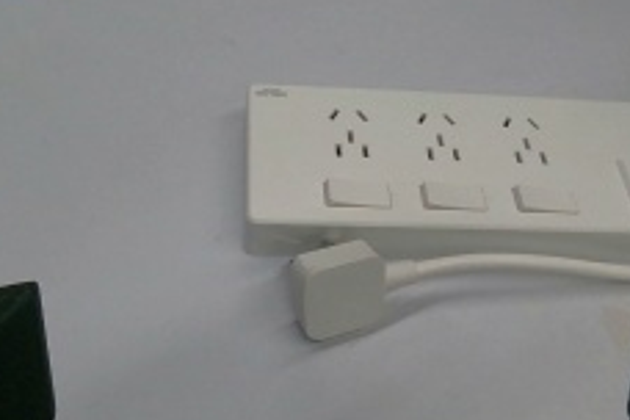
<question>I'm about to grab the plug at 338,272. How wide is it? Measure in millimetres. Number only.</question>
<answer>36</answer>
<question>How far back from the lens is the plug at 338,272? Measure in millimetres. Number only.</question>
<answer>229</answer>
